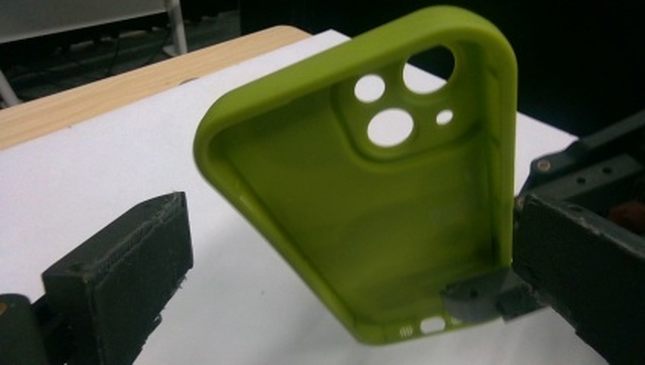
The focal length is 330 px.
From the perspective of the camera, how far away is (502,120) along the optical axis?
99 mm

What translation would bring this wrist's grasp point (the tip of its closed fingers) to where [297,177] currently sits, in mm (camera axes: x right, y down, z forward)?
(-19, -4, 3)

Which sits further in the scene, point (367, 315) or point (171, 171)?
point (171, 171)

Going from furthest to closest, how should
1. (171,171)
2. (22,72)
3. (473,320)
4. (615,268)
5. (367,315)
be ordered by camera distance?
(22,72)
(171,171)
(367,315)
(473,320)
(615,268)

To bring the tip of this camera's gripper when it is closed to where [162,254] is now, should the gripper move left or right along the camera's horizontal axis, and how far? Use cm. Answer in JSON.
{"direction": "left", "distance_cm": 4.6}

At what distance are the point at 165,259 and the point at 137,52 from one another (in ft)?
6.53

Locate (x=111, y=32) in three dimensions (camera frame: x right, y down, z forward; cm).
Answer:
(-112.5, -80.1, 174.5)

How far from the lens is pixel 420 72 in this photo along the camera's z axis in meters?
0.46

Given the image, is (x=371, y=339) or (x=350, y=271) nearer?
(x=350, y=271)

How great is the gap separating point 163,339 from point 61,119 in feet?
0.91

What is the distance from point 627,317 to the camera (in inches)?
2.39

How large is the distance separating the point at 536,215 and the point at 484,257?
0.07 m

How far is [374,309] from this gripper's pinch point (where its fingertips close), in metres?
0.08

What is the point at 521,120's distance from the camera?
41.3 cm

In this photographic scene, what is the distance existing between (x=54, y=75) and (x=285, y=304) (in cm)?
180.6

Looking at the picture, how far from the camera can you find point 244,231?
247mm

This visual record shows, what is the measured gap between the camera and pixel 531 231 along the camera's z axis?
8.1cm

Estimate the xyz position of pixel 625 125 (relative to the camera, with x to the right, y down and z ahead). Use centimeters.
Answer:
(13.0, -2.5, 14.0)

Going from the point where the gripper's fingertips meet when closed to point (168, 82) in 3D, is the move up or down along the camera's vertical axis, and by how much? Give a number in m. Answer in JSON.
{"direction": "up", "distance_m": 0.125}

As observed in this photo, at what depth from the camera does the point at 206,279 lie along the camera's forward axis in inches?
8.55

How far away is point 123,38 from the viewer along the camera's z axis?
1.77 meters

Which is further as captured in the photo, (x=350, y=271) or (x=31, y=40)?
(x=31, y=40)

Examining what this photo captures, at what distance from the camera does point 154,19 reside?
1.87 m

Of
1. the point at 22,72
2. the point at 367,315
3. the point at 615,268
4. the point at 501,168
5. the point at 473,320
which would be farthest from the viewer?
the point at 22,72

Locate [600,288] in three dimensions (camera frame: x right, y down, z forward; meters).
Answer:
(0.055, 0.021, 0.065)

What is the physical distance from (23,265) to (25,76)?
1.72 meters

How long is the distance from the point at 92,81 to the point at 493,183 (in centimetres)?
180.9
